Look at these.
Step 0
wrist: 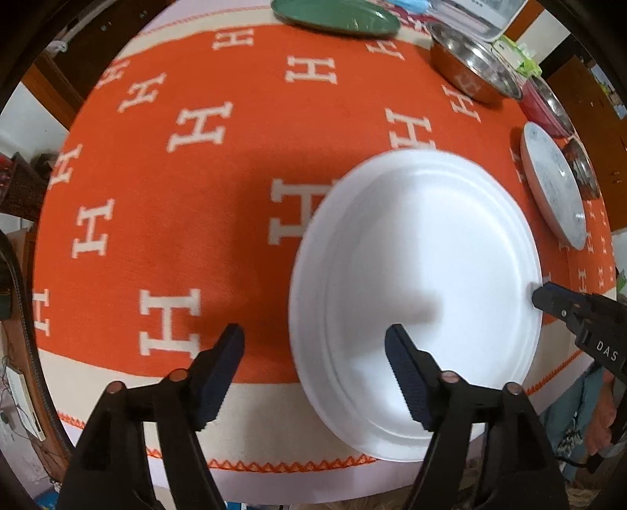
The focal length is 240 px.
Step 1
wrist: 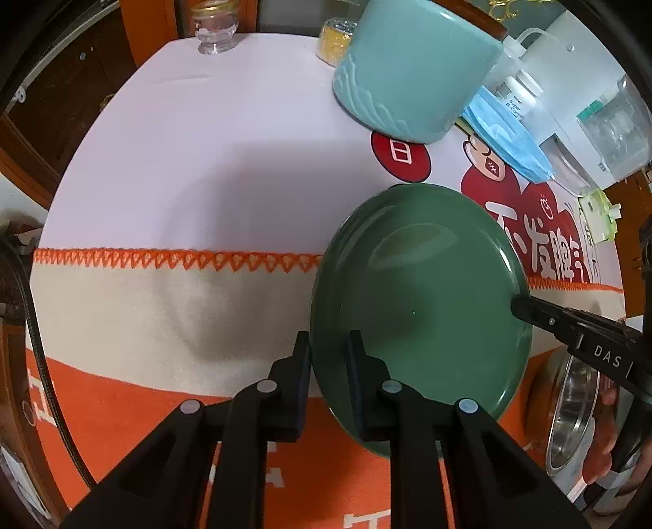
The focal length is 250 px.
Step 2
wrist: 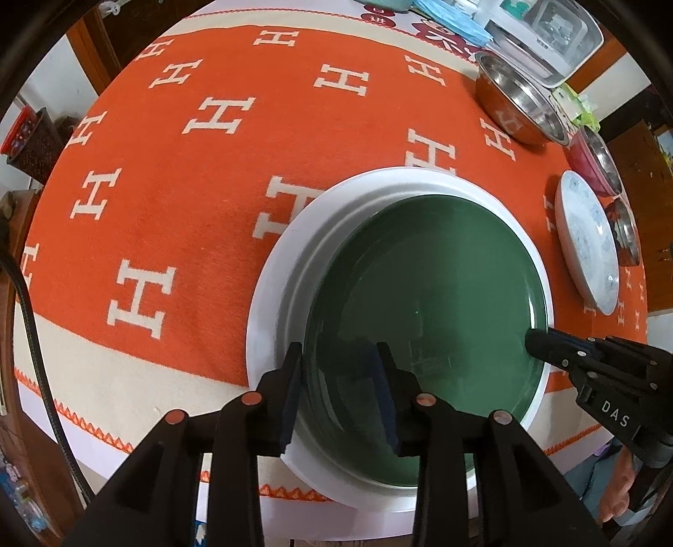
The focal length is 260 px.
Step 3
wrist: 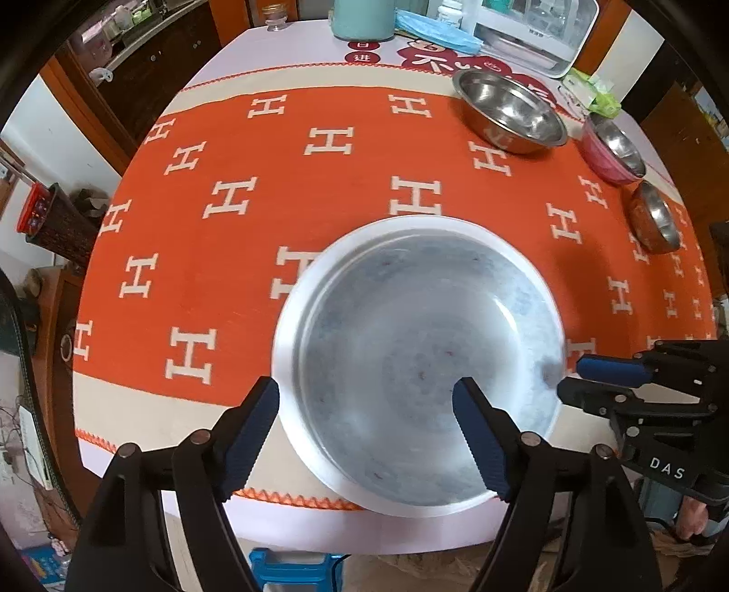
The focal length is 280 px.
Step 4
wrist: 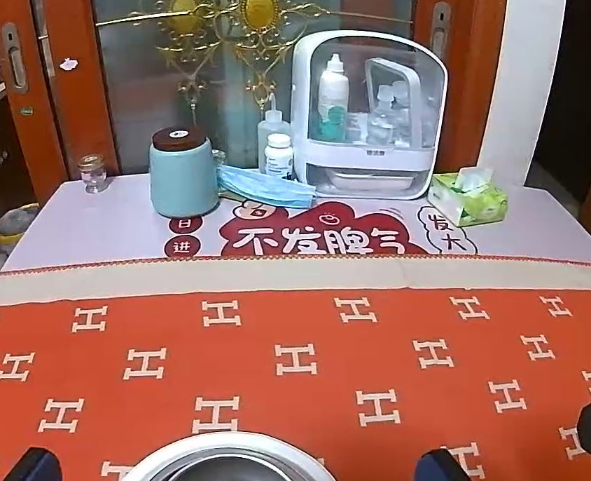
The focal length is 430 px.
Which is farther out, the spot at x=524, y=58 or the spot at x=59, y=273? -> spot at x=524, y=58
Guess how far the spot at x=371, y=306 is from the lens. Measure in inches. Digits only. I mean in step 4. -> 22.5
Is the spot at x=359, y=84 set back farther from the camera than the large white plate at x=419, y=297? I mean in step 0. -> yes
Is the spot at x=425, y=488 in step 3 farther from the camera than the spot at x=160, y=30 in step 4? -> no
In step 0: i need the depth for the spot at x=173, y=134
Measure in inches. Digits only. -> 5.8
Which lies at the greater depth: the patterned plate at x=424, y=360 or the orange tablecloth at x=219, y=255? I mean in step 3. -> orange tablecloth
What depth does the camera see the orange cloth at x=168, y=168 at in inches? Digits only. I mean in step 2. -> 5.7
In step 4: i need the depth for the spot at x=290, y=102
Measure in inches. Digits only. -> 30.6
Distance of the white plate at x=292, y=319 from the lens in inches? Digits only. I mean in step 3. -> 7.4
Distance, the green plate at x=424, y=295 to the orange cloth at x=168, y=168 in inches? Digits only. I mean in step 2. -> 7.4
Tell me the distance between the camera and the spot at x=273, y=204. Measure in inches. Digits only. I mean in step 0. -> 5.9
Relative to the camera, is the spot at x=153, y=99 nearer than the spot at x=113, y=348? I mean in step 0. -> no
